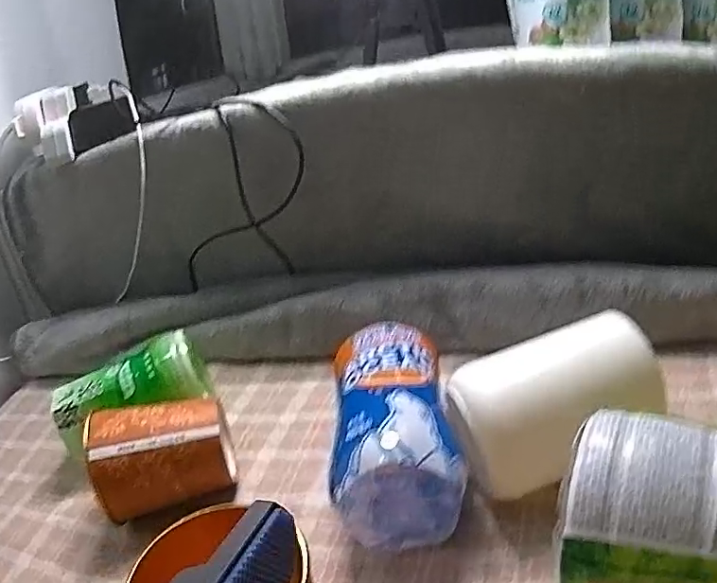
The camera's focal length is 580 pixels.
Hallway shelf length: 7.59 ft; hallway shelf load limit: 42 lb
Next: depth of the spot at pixel (x=698, y=61) minus depth of the blue bottle at (x=394, y=455). No need to be exact. Reply in plain English. Something like 77 mm.
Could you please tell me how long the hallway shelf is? 7.59 ft
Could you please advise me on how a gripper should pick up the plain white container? Close the gripper gently around its sides and keep a steady hold, as its smooth, rounded surface could roll or slip.
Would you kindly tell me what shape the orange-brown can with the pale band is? It is a cylinder.
I want to know how far the grey cushion at (x=461, y=181) is from the camera. No need to be exact. Reply in plain English. Roughly 401 mm.
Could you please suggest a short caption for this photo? Assorted containers beside a grey sofa
